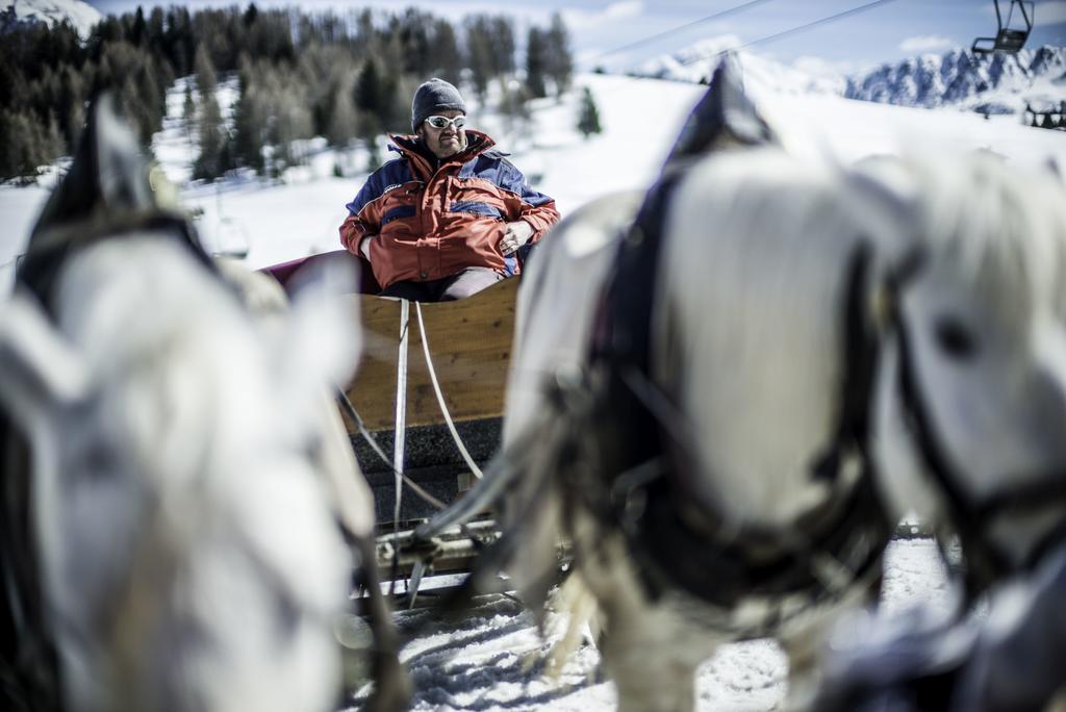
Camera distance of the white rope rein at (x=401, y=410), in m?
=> I'd say 3.239 metres.
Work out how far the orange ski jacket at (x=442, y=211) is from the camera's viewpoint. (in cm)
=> I'd estimate 373.4 centimetres.
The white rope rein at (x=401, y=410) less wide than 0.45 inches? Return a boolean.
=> false
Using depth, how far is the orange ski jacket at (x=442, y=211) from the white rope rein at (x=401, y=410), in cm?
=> That's roughly 82.8 centimetres.
